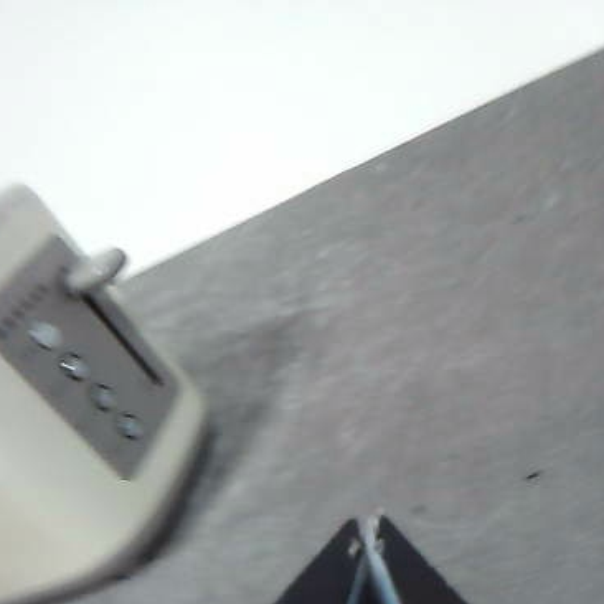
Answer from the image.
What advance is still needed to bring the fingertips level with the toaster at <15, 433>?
Looks like 212 millimeters.
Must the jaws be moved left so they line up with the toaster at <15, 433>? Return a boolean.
true
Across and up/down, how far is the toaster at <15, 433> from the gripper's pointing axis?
Move 163 millimeters to the left and 70 millimeters down.
